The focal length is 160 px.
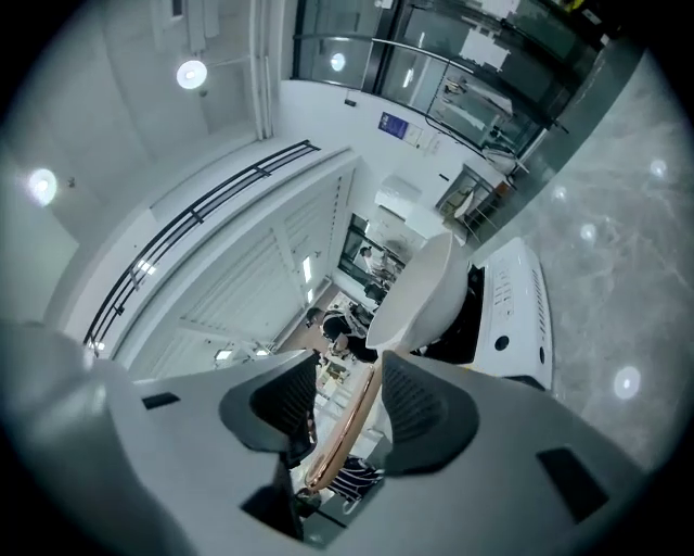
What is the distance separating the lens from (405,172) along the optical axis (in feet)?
7.240

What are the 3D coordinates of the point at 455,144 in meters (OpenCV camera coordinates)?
(1.345, -1.613, 1.528)

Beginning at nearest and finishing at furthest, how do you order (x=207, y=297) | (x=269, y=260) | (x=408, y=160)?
(x=207, y=297) → (x=408, y=160) → (x=269, y=260)

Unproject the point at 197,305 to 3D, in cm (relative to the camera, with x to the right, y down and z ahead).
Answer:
(-187.7, 39.8, 160.8)

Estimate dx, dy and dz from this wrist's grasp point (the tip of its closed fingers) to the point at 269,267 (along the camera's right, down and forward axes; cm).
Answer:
(-137.8, -15.9, 260.9)

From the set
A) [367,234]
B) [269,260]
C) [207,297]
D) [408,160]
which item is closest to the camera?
[207,297]

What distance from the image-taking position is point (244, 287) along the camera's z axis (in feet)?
7.780

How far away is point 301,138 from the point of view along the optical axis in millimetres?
2614

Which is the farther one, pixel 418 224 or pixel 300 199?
pixel 418 224

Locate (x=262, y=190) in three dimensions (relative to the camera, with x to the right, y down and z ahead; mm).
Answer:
(-960, -933, 1611)

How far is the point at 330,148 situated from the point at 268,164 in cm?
101.6

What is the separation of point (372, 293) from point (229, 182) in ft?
12.729

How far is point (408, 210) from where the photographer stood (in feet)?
7.644

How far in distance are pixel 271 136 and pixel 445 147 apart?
11.055 ft

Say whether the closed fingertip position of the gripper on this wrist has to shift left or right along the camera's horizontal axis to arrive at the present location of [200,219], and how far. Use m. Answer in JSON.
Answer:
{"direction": "left", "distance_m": 1.844}

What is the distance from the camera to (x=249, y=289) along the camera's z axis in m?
2.544

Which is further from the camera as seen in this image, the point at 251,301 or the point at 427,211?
the point at 251,301

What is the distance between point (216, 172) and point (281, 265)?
2.102 meters

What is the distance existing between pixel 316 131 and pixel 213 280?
9.553 feet

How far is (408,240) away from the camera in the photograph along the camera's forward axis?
270.4 centimetres

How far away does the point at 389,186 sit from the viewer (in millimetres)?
2250

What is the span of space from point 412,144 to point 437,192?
30.46 inches

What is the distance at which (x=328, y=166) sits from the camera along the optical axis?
2.098 meters

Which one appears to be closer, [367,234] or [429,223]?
[429,223]

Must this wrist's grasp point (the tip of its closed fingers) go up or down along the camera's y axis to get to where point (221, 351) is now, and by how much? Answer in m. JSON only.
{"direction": "down", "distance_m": 1.199}

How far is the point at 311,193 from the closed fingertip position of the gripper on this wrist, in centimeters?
235.6

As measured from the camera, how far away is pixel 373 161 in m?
2.335
